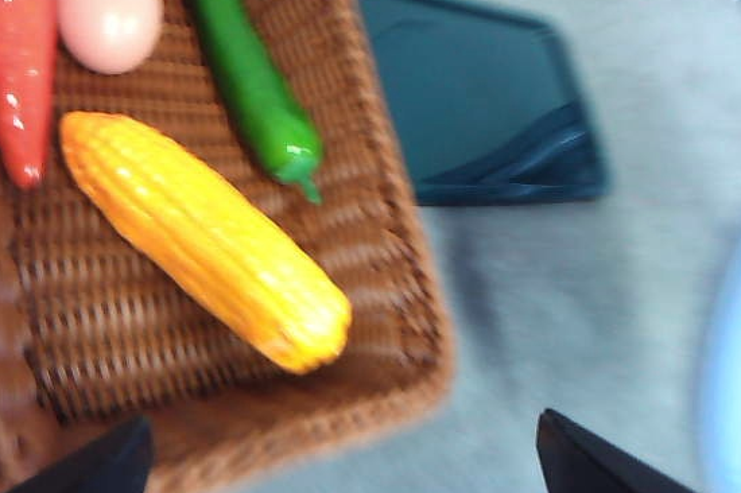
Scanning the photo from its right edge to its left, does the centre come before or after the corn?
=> before
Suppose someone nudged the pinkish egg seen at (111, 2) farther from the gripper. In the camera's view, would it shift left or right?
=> left
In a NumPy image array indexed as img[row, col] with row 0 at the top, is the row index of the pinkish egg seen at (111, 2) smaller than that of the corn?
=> yes
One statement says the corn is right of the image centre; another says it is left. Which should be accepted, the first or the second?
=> the second
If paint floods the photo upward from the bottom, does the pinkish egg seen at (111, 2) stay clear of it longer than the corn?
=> yes
